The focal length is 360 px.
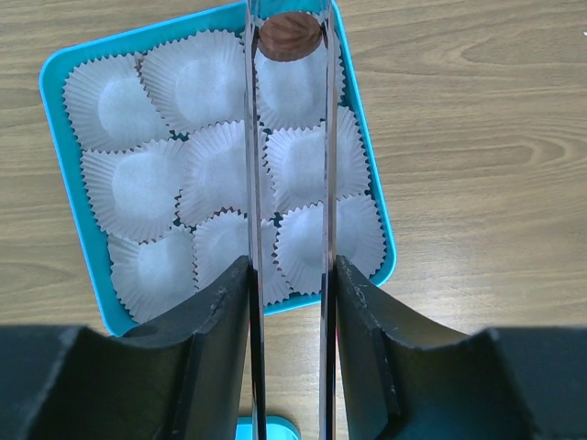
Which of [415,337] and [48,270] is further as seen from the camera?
[48,270]

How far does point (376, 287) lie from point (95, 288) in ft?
0.593

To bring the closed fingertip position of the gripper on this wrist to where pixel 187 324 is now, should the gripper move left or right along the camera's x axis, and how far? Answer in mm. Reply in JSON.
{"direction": "left", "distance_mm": 22}

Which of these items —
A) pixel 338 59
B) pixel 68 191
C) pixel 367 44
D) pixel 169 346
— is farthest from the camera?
pixel 367 44

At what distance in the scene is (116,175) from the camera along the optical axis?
25.4 centimetres

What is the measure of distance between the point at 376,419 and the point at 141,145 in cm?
24.5

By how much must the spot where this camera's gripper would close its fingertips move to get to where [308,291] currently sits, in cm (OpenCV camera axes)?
(1.1, 3.1, 9.1)

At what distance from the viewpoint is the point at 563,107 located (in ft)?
0.863

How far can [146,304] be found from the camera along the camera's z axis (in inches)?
10.14

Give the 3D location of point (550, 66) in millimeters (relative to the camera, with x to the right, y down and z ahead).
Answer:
(188, -113, 262)

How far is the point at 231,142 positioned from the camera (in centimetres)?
24.2

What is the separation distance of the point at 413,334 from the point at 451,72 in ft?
0.817

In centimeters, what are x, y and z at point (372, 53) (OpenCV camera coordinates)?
(5.7, -12.2, 26.3)

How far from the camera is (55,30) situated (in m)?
0.266

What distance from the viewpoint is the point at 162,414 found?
0.193 feet

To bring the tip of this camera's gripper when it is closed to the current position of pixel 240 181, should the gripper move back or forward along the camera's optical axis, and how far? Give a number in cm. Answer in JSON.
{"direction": "forward", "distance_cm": 9.5}

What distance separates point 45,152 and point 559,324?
41.5 cm

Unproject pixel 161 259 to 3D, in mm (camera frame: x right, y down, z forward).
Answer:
(-99, 30, 266)

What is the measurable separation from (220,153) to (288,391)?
0.187m

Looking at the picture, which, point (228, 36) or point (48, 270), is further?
point (48, 270)

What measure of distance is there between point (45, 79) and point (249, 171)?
0.131 metres

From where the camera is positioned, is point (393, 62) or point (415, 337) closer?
point (415, 337)

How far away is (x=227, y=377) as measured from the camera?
99 millimetres

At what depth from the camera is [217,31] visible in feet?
0.756

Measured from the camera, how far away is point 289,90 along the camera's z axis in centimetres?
24.6

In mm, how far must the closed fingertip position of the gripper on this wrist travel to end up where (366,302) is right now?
57

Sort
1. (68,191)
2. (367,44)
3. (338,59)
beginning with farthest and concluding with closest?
(367,44), (338,59), (68,191)
